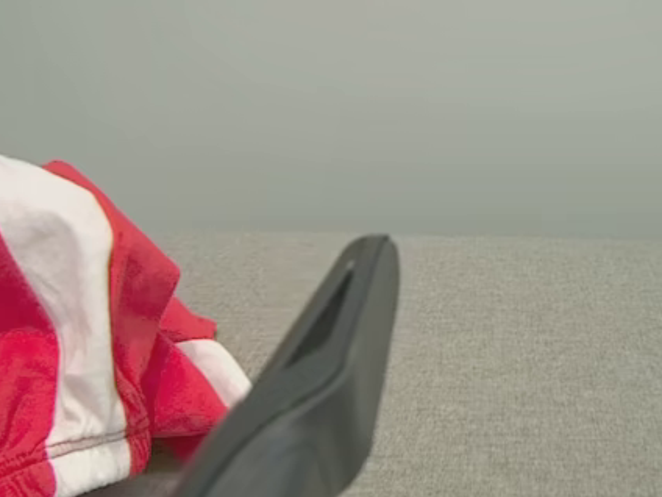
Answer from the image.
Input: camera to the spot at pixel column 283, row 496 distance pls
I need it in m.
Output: 0.076 m.
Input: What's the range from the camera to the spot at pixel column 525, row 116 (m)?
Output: 0.690 m.
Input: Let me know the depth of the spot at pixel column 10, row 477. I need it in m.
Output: 0.267 m.
